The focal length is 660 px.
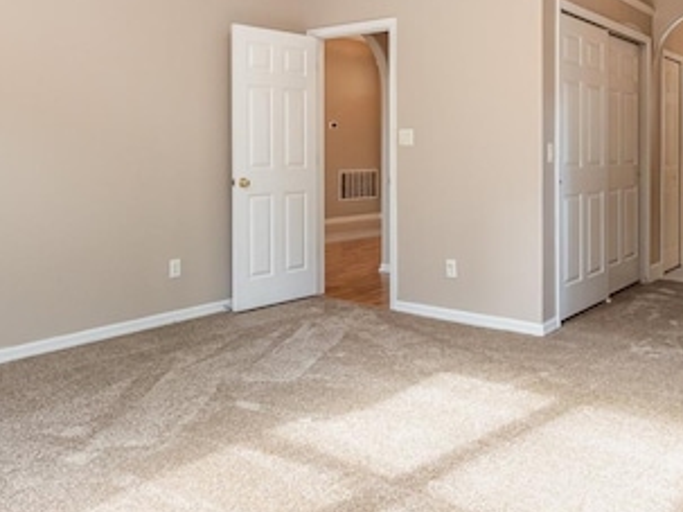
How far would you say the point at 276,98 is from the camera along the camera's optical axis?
492 centimetres

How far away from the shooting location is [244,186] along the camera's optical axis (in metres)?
4.82

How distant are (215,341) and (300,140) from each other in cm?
176

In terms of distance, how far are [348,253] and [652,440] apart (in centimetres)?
514

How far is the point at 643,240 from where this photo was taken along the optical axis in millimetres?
5484

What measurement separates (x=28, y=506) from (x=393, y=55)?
137 inches

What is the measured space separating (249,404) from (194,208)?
77.8 inches

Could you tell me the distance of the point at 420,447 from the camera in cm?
264

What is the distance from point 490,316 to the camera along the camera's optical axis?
4368 mm

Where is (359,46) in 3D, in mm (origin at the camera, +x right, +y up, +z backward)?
(260, 2867, -8709)

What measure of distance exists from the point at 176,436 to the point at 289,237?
246cm

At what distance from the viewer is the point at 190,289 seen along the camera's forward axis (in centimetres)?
479

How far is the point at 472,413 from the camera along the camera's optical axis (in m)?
2.95

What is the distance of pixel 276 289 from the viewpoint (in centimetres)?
509

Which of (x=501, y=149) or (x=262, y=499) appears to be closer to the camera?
(x=262, y=499)

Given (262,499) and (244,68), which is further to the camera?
(244,68)

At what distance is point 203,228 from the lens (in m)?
4.83

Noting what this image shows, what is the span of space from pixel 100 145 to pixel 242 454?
2388 mm

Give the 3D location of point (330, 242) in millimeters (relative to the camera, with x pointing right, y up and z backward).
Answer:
(-108, 197, -8285)

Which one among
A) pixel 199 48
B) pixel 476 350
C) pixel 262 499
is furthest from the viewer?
pixel 199 48

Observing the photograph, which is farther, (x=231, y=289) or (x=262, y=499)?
(x=231, y=289)

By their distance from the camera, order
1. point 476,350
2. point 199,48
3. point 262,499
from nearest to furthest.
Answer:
1. point 262,499
2. point 476,350
3. point 199,48

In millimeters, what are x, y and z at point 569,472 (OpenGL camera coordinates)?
(821, -762, -2378)
